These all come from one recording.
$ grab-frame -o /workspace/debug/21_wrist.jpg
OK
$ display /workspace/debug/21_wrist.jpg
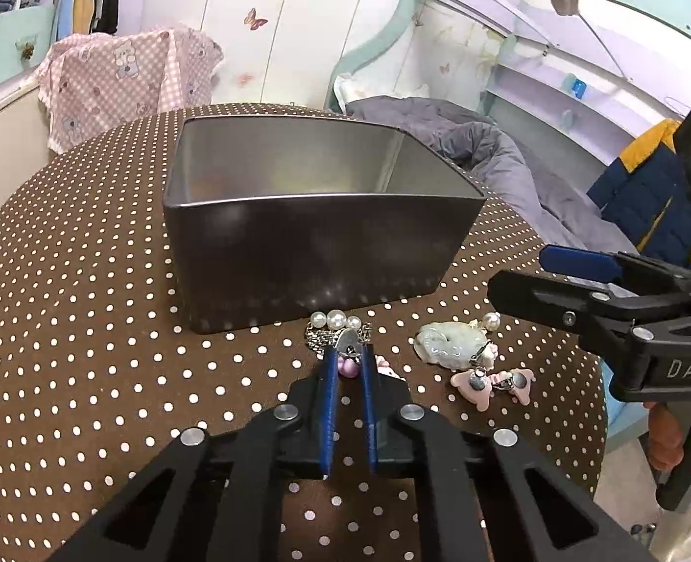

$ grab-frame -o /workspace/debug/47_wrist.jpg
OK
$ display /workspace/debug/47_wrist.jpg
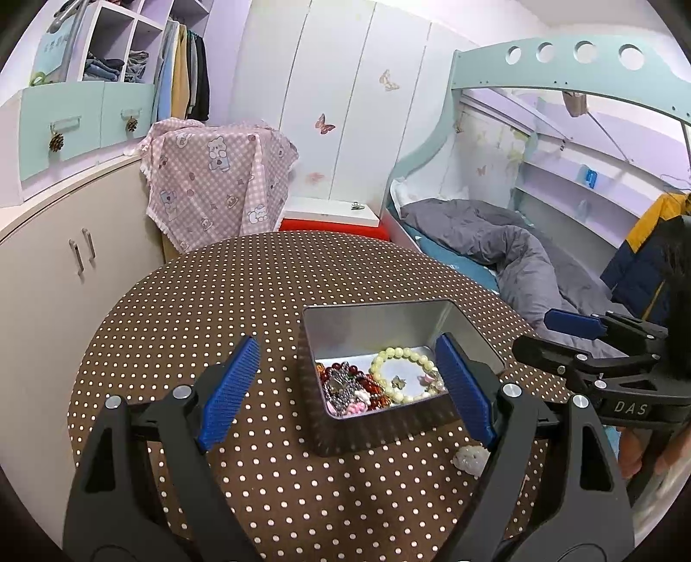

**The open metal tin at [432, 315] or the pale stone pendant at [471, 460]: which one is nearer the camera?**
The pale stone pendant, by the look of it.

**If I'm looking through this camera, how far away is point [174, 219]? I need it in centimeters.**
Somewhere near 89.2 cm.

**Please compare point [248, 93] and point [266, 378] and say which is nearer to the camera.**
It looks like point [266, 378] is nearer.

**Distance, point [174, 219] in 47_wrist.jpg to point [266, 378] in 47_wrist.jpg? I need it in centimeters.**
About 97.3 cm apart.

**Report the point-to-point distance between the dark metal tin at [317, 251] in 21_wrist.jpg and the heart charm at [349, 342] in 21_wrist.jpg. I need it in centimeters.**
About 4.5 cm apart.

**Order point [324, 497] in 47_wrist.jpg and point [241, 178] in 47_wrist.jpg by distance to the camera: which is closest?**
Closer: point [324, 497] in 47_wrist.jpg

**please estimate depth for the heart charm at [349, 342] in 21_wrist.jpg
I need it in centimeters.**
Roughly 13.6 cm from the viewpoint.

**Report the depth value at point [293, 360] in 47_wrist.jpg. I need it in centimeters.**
Looks like 22.6 cm.

